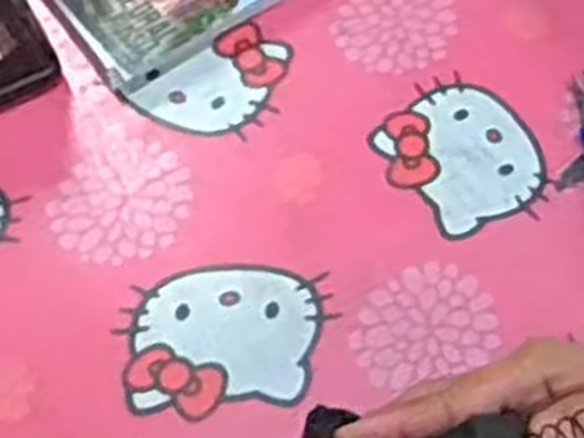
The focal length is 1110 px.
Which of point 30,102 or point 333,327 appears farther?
point 30,102

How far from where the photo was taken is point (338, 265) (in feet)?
1.72

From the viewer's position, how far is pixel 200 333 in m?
0.51

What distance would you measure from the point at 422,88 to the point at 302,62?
6.4 centimetres

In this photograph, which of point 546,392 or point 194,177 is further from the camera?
point 194,177

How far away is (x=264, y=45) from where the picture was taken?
22.92 inches

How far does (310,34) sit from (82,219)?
0.497 feet

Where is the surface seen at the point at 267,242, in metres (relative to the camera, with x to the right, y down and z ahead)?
(-0.011, 0.011, 0.531)

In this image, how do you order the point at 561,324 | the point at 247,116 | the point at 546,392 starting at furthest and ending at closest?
the point at 247,116 > the point at 561,324 > the point at 546,392

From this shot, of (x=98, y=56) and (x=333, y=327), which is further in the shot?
(x=98, y=56)

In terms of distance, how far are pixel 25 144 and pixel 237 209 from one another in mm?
112

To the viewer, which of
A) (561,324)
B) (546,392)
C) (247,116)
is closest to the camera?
(546,392)

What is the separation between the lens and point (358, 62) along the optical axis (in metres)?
0.58

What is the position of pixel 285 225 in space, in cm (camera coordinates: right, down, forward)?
(-0.3, 0.3, 53.4)

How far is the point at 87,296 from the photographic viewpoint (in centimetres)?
52.4

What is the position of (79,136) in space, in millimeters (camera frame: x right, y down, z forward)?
(-104, -41, 563)

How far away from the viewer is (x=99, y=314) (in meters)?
0.52

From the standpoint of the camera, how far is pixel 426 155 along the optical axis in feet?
1.80

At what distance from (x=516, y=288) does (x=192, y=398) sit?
15.5cm

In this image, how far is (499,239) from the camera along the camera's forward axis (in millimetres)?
525

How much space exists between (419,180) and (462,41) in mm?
90

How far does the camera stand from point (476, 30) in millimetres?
584

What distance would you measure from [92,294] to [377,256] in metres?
0.13
